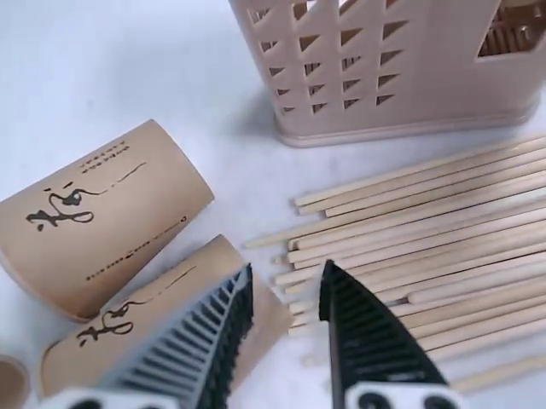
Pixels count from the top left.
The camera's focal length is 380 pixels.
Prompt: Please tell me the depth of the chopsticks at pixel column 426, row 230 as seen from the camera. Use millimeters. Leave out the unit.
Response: 192

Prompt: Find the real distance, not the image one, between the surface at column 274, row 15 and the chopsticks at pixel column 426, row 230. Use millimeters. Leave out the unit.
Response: 123

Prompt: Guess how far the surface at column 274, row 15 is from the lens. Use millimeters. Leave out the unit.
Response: 137

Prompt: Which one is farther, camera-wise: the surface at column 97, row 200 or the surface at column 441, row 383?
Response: surface at column 97, row 200

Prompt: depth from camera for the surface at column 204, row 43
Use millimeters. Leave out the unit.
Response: 261

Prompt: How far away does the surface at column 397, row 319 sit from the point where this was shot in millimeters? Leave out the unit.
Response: 99

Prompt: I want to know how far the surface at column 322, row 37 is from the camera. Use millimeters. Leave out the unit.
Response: 146

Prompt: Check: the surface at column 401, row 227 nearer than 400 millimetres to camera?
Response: Yes.

